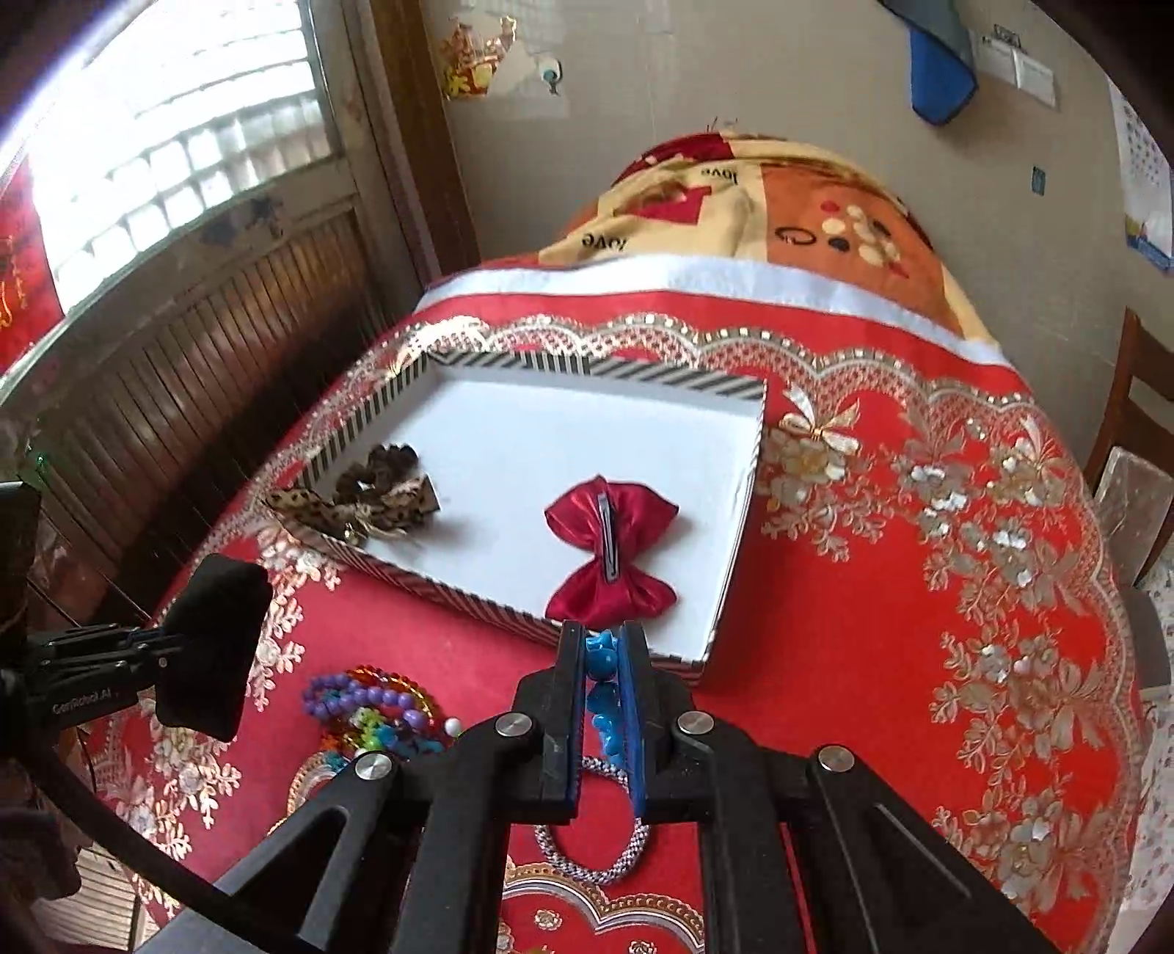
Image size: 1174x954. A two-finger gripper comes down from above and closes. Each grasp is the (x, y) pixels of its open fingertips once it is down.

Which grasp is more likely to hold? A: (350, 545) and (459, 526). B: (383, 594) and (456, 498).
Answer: B

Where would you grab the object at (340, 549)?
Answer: [[382, 596], [451, 493]]

